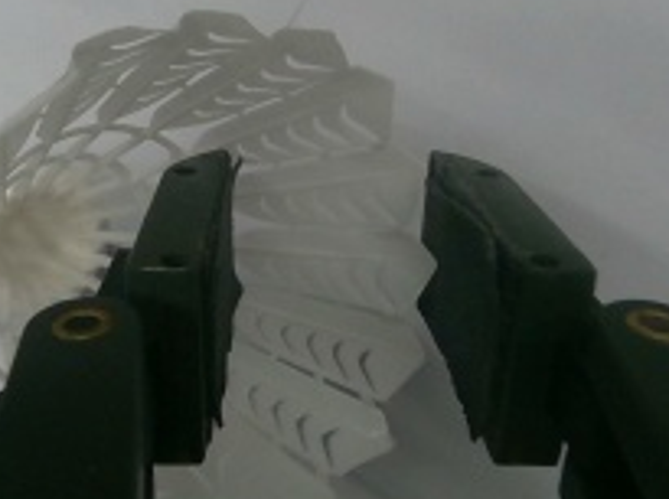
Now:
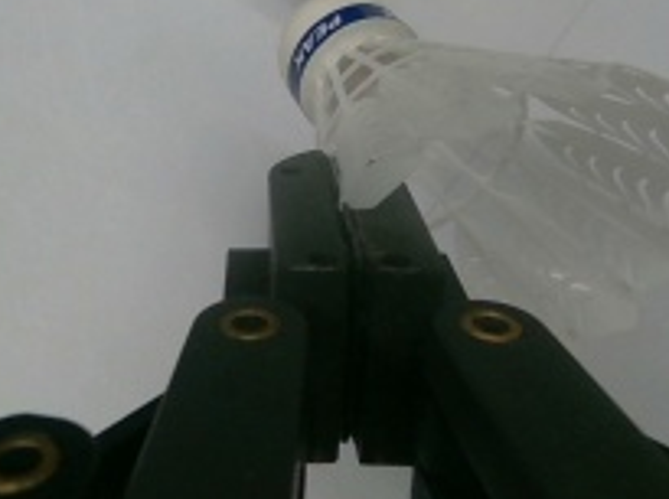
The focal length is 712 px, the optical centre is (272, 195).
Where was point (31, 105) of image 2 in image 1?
out of view
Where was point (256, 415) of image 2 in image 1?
on the gripper
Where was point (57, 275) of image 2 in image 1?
out of view
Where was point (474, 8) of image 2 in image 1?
out of view
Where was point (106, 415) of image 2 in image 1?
out of view
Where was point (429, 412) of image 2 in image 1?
on the gripper
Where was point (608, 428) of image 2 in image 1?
on the gripper
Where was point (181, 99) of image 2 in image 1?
out of view
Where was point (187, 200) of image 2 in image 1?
out of view
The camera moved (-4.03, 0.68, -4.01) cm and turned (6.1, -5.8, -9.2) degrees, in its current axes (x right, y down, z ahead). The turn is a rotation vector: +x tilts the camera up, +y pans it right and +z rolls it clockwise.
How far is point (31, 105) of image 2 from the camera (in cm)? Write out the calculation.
Same point in image 1: out of view, so can't triangulate
Depth ~ 21.7 cm
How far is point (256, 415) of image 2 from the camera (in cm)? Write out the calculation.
Same point in image 1: it moves with the camera, so can't triangulate
Depth ~ 6.1 cm
